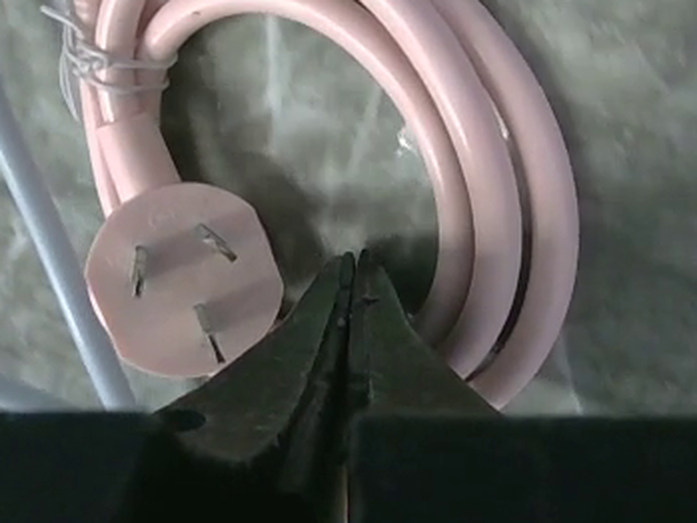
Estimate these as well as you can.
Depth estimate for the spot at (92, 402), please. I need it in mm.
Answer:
245 millimeters.
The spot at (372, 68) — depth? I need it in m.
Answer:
0.116 meters.
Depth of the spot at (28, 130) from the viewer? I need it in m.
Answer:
0.196 meters.
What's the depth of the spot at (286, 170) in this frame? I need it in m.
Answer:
0.149 meters.
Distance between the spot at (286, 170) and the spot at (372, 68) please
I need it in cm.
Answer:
3.8 centimeters.
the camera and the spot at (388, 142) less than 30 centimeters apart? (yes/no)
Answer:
Yes.
